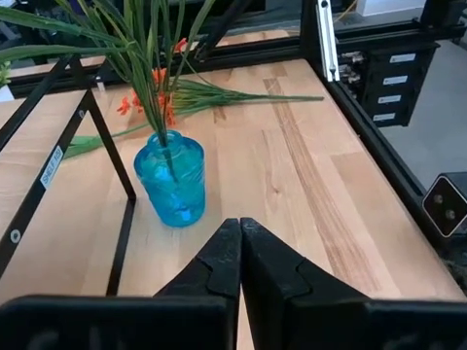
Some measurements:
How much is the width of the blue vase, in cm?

approx. 6.3 centimeters

